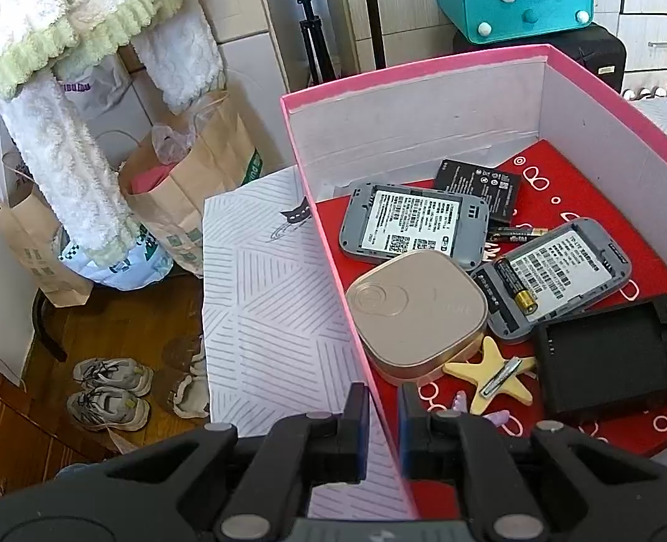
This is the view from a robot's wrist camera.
distance from camera to the table near (262, 299):
318 millimeters
distance from camera to the box near (648, 162):
230 millimeters
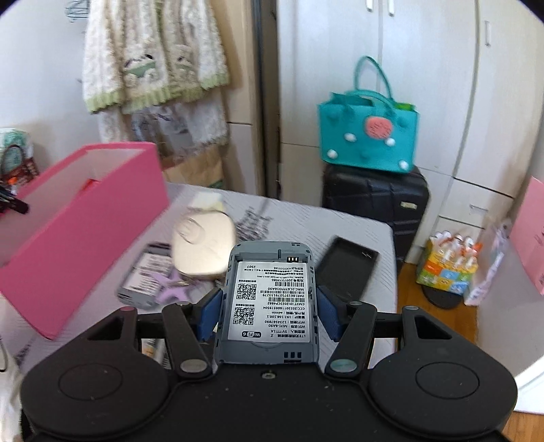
distance from camera to the black suitcase near (374, 197):
726 millimeters
distance from camera to the purple star near (171, 290):
257 millimeters
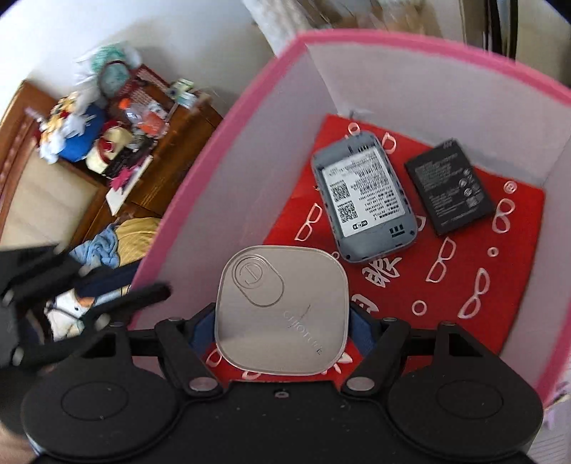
distance from camera to the black battery near (450, 187):
154 millimeters
distance from camera to the pink box near (221, 150):
156 millimeters
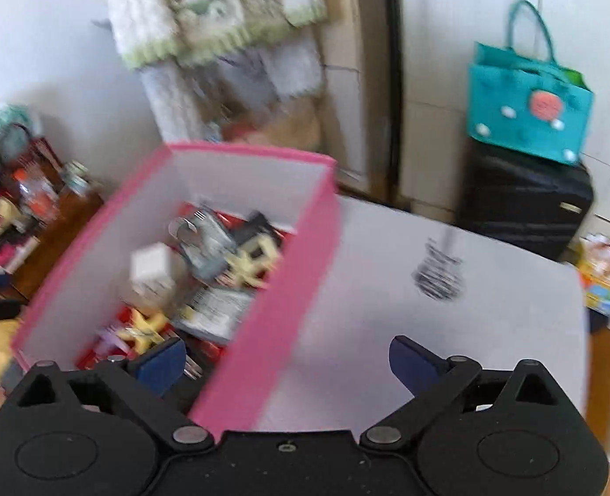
distance from camera to the cluttered wooden cabinet near (27, 207):
711 millimeters
distance from camera to the spot at pixel (423, 210):
1155 millimeters
